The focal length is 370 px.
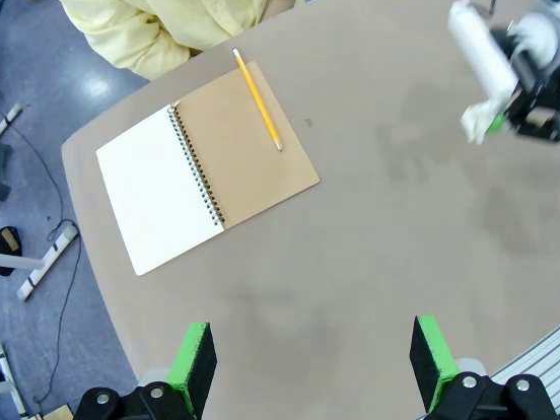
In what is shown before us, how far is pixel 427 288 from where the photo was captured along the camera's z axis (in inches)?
16.41

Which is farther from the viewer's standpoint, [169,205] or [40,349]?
[40,349]

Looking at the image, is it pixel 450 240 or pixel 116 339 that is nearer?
pixel 450 240

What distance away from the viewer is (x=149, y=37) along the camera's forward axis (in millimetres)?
532

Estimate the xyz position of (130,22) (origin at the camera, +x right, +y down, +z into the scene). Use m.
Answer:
(-0.237, -0.293, 0.493)

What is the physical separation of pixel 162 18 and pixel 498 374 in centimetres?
80.3

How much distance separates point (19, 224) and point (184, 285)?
168.7 centimetres

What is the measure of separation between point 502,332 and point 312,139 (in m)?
0.355

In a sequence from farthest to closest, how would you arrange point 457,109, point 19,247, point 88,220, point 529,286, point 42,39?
point 42,39
point 19,247
point 88,220
point 457,109
point 529,286

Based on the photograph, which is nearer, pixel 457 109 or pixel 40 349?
pixel 457 109

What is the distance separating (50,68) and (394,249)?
2.154 metres

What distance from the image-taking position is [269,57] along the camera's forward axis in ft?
1.655

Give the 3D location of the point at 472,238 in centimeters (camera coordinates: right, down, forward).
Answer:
(24.1, 3.6, 41.7)

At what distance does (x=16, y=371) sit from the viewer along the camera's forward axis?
1513 mm

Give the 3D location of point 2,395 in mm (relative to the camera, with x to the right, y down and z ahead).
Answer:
(-1666, 1091, 1527)

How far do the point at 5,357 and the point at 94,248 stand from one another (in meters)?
1.797

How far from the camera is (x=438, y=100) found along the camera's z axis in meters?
0.453

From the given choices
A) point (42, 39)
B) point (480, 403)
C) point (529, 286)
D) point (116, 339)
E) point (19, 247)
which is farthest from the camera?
point (42, 39)

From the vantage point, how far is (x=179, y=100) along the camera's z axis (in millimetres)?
515

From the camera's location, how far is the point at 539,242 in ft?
1.309

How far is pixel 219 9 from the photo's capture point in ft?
1.722

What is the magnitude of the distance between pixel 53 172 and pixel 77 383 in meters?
1.043

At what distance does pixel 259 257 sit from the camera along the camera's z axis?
45.8 centimetres
